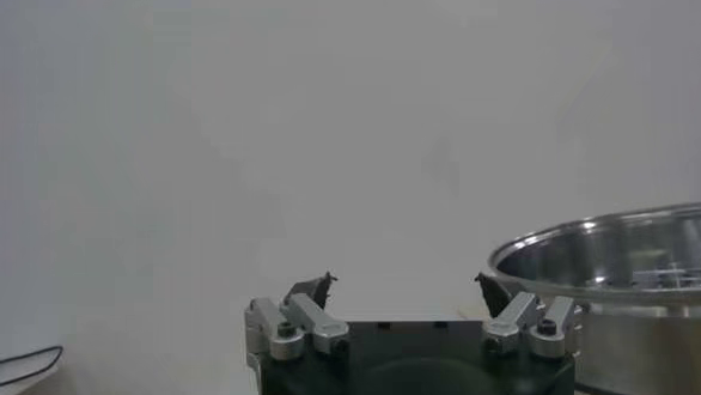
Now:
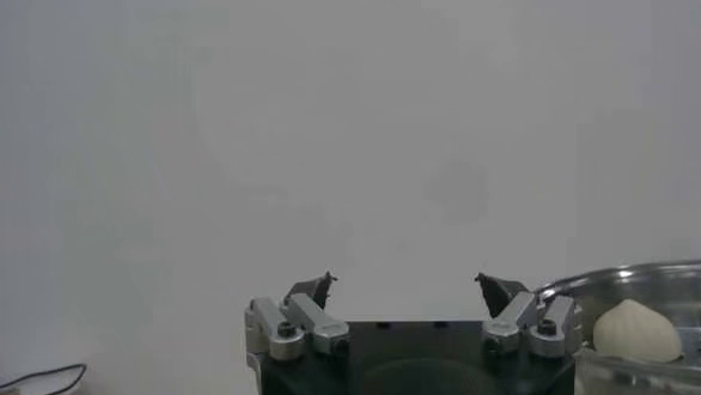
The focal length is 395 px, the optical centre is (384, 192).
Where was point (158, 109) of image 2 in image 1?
[119, 82]
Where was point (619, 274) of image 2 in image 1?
[584, 226]
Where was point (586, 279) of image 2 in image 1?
[556, 231]
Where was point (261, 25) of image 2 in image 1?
out of view
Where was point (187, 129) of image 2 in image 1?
[151, 102]
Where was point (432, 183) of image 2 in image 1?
[405, 149]
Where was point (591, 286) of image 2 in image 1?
[560, 238]
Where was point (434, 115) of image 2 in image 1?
[405, 81]
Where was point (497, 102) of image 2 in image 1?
[466, 66]
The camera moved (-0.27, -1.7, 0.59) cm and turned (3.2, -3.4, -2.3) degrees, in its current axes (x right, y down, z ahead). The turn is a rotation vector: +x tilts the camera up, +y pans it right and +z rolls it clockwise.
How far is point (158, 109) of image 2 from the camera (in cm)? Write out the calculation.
In image 1: (119, 82)
Lens distortion: small
Without the rotation = (119, 82) rotated by (-3.2, 3.4, 2.3) degrees = (159, 99)
Shift in y = 99 - 109 = -10 px
Pixels from centre = 99 - 192 = -93 px
Depth = (focal length * move down - pixels from centre * move ahead) / shift = (395 * (-1.7) - (-93) * 0.59) / (-10) = (-671.5 - (-54.87)) / (-10) = -616.63 / (-10) = 61.7 cm
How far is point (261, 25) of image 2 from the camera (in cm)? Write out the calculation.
In image 1: out of view, so can't triangulate
Depth by eye ≈ 61.1 cm
